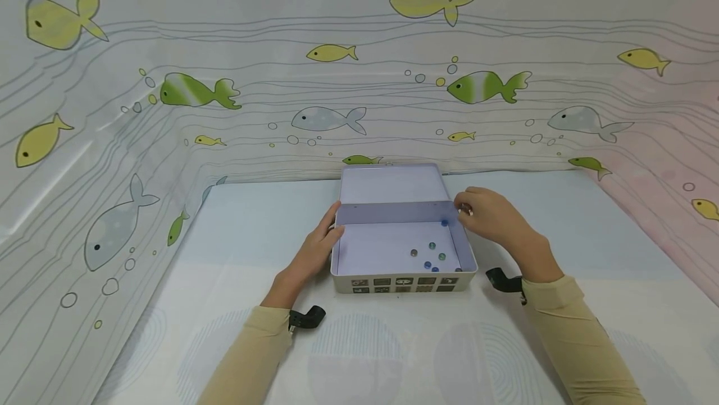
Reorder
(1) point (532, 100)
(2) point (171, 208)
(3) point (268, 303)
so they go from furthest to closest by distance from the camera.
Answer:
1. (1) point (532, 100)
2. (2) point (171, 208)
3. (3) point (268, 303)

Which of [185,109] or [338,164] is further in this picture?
[338,164]

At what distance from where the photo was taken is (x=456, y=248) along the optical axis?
0.541m

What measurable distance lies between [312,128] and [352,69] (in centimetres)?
16.4

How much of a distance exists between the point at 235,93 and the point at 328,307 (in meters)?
0.482

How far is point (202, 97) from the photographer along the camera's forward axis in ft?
1.700

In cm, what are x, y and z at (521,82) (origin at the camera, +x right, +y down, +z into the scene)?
(32.9, -27.9, 55.1)

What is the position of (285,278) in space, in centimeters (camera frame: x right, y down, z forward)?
(-13.0, 13.8, 43.1)

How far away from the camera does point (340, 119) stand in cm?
58.8

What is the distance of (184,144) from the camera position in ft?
1.855

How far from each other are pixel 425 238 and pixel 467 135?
0.298 m

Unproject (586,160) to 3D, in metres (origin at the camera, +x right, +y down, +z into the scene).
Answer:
(0.573, -0.122, 0.680)

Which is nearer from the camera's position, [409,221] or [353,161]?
[409,221]

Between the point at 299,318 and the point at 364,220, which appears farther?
the point at 364,220

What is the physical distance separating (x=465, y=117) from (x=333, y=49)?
322 mm

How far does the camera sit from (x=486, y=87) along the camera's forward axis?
1.797 ft

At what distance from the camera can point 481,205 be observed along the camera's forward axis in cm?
42.3

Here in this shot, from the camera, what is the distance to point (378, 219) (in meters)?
0.572

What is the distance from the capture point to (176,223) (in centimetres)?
52.5

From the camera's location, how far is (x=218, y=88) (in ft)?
1.647

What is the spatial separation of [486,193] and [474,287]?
19.6 cm

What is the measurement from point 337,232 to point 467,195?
0.235 meters

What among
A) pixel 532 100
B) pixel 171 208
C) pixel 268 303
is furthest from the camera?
pixel 532 100
